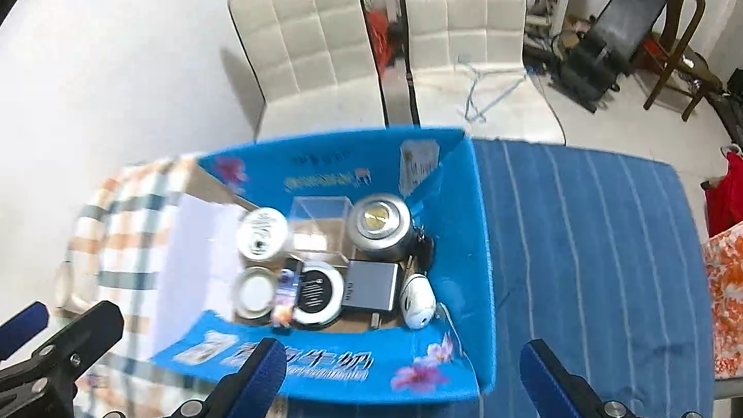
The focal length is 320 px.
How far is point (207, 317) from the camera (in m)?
0.340
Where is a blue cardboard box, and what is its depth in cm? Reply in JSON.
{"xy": [322, 379], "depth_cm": 25.1}
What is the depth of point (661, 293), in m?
0.332
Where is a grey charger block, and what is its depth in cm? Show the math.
Position in the image: (371, 285)
Endpoints: (345, 283), (397, 289)
Apparent span = sqrt((397 - 345)**2 + (289 - 283)**2) = 52 px
True span ~ 5.6 cm
Distance = focal length * true span / apparent span = 320 * 5.6 / 52 = 34.5 cm
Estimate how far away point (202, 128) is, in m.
0.846
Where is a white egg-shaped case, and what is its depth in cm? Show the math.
Position in the image: (418, 302)
Endpoints: (418, 273), (418, 329)
Apparent span = 329 - 273 = 56 px
True span ~ 5.7 cm
Distance = focal length * true span / apparent span = 320 * 5.7 / 56 = 32.6 cm
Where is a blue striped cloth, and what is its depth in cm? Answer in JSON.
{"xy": [586, 265], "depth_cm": 35.7}
